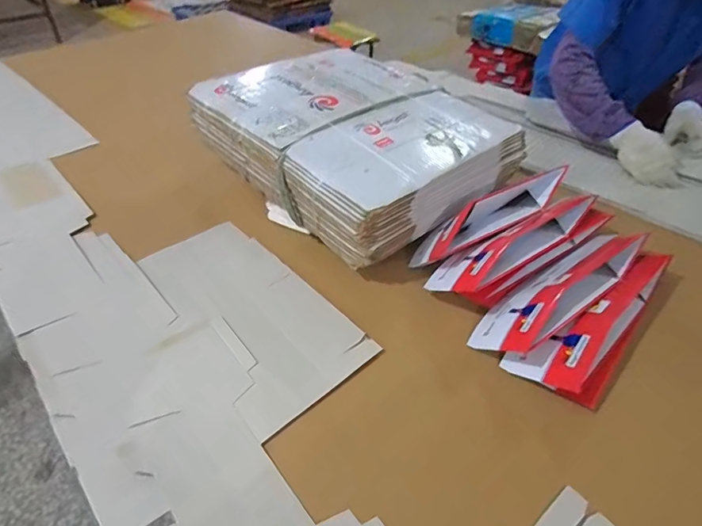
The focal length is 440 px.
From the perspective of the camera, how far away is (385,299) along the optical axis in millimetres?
701

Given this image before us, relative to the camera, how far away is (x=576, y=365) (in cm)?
55.8

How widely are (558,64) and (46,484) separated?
5.417ft

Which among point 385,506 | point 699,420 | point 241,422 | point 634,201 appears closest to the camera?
point 385,506

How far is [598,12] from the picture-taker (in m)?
0.985

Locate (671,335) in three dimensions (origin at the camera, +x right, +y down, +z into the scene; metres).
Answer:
(0.519, 0.117, 0.720)

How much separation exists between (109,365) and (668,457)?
30.84 inches

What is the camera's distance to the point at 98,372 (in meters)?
0.590

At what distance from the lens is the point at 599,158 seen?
1.014 meters

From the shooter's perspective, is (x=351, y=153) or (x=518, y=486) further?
(x=351, y=153)

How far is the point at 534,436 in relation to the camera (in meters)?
0.532

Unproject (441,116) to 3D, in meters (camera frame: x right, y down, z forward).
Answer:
(0.175, -0.284, 0.858)

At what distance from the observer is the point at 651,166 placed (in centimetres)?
94.5

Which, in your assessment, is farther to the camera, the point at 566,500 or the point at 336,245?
the point at 336,245

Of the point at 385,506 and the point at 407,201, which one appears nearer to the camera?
the point at 385,506

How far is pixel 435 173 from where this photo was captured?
723 mm

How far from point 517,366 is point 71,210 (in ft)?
2.756

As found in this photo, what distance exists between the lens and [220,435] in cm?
52.5

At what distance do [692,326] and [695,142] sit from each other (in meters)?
0.544

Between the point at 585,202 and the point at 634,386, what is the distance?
31.2 centimetres

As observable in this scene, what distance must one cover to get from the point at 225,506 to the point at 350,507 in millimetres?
131

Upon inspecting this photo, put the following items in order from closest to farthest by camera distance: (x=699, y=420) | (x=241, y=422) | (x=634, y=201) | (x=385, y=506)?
(x=385, y=506) < (x=241, y=422) < (x=699, y=420) < (x=634, y=201)

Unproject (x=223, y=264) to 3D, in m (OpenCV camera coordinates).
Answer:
(-0.210, 0.003, 0.732)
